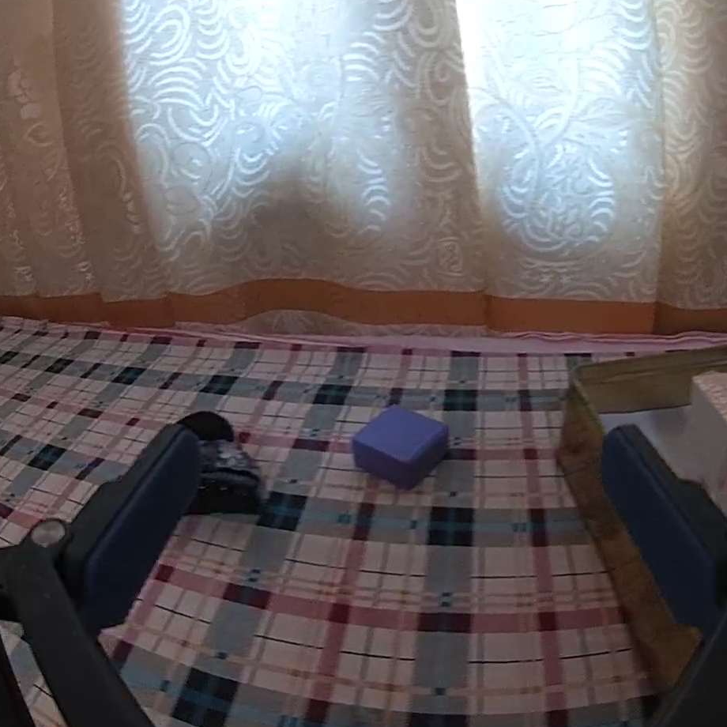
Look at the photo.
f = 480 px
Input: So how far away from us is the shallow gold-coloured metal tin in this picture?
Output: ~204 mm.
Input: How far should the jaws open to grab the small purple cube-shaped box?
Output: ~46 mm.
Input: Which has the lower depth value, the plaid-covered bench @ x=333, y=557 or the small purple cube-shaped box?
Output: The plaid-covered bench.
